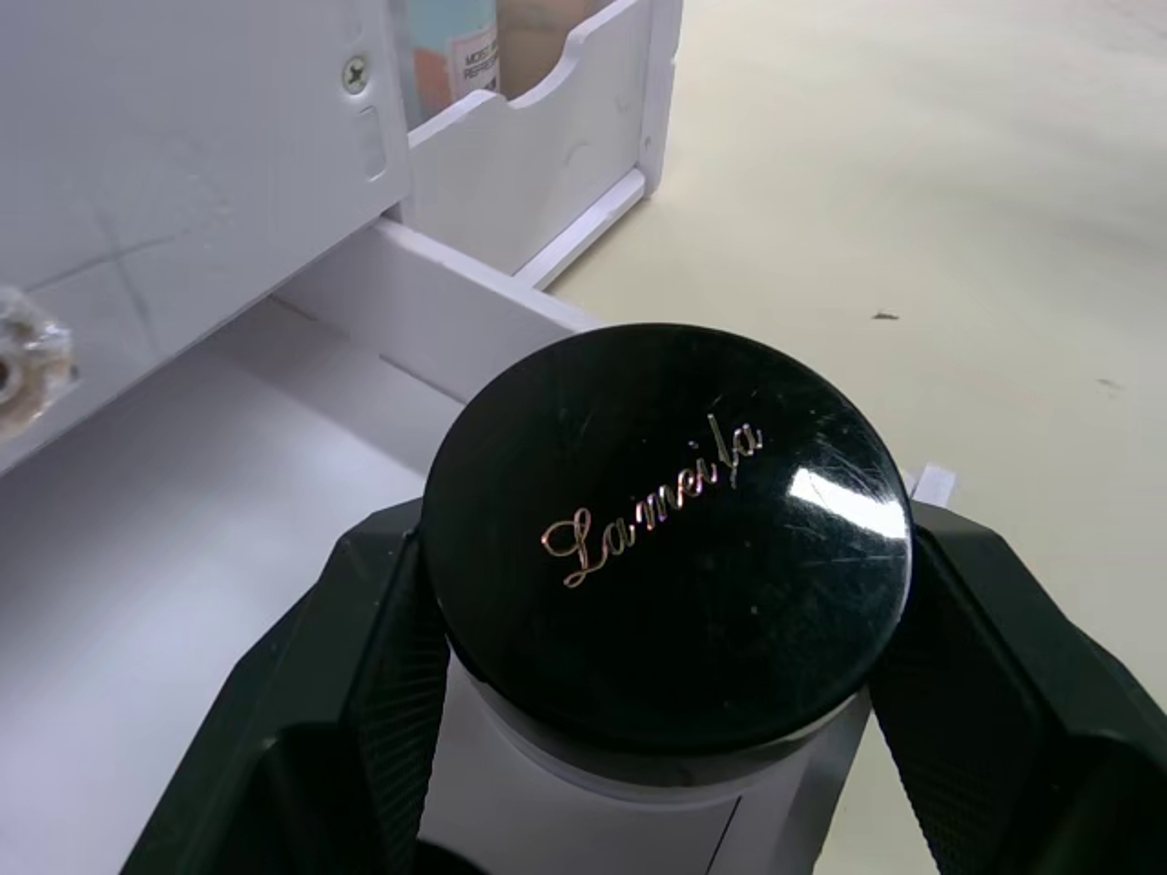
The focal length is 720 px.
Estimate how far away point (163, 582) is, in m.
0.13
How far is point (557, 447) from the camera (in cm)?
7.7
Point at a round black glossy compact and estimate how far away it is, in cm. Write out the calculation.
Position in the image: (666, 520)
Endpoints: (472, 673), (867, 421)
Span in pixels = √((867 − 472)² + (673 − 421)²) = 469 px
True span ≈ 4.8 cm
Distance from the camera = focal length × true span / span in pixels = 720 × 4.8 / 469 = 7.4 cm
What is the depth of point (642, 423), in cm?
7.8
